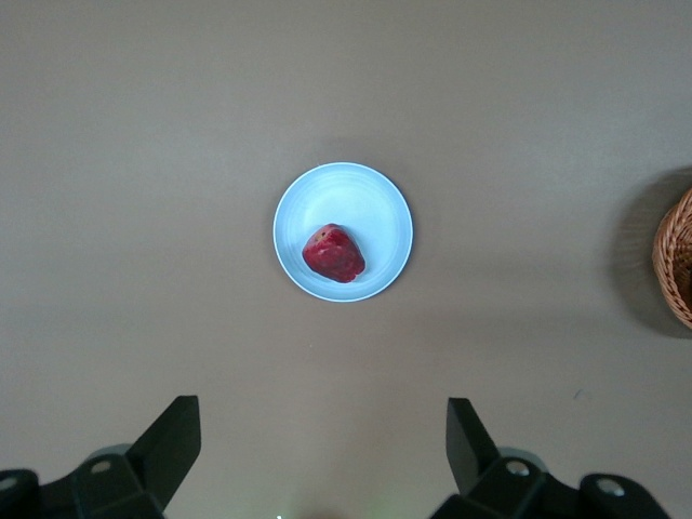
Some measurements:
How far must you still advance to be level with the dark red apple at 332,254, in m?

Approximately 0.399 meters.

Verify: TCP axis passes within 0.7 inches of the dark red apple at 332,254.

no

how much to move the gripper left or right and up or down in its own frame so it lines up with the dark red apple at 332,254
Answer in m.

Left by 0.013 meters / up by 0.040 meters.

